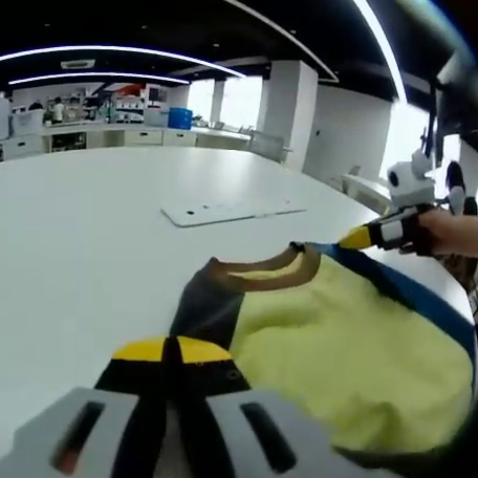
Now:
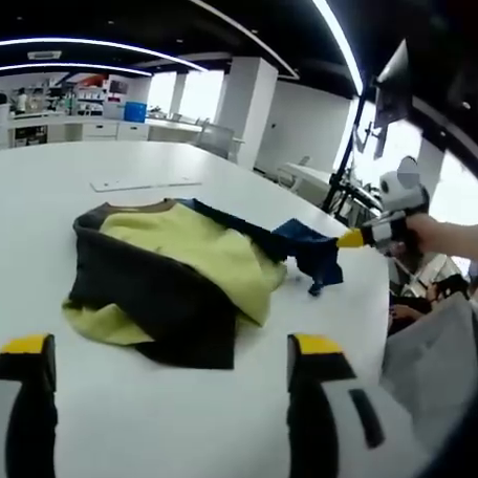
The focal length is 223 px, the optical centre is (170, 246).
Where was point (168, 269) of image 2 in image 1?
out of view
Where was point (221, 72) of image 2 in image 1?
[260, 78]
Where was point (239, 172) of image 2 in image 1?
[322, 187]
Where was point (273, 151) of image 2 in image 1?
[320, 160]
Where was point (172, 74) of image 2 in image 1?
[210, 82]
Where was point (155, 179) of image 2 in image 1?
[254, 205]
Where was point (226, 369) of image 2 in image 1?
out of view
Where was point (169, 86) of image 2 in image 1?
[207, 94]
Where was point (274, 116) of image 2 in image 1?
[317, 123]
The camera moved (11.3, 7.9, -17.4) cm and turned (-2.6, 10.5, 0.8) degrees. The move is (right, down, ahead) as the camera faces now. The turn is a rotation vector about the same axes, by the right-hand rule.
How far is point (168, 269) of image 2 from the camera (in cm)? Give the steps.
In image 1: out of view, so can't triangulate
Depth by eye ≈ 18.9 cm
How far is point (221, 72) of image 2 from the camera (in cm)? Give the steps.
In image 1: (260, 78)
Lens distortion: too large to triangulate
Depth by eye ≈ 438.8 cm
